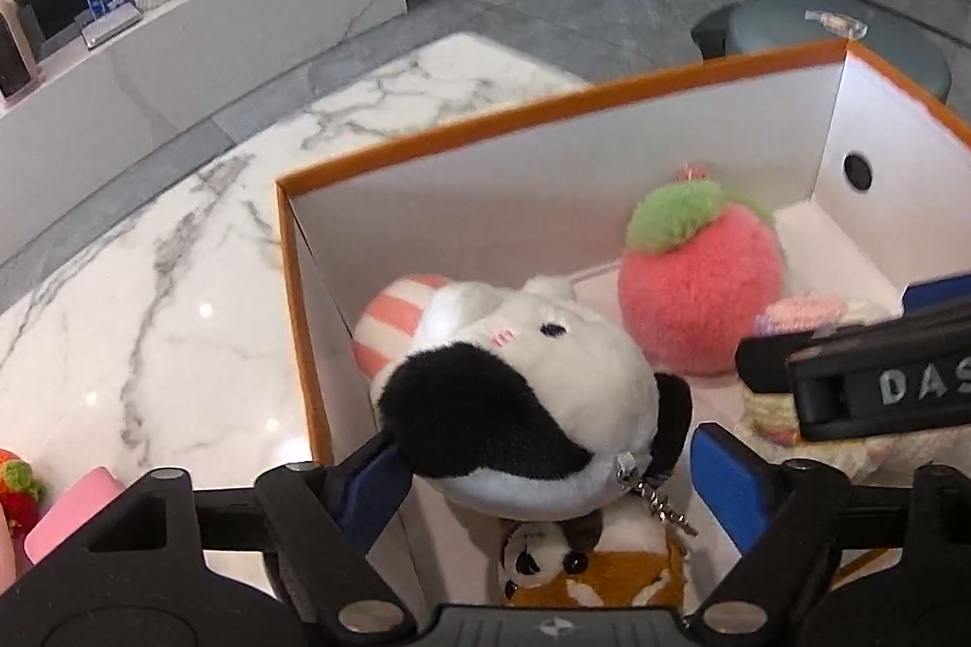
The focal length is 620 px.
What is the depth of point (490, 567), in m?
0.237
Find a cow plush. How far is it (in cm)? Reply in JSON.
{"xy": [521, 403], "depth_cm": 15.0}
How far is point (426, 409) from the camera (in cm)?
14.3
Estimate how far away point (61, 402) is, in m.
0.301
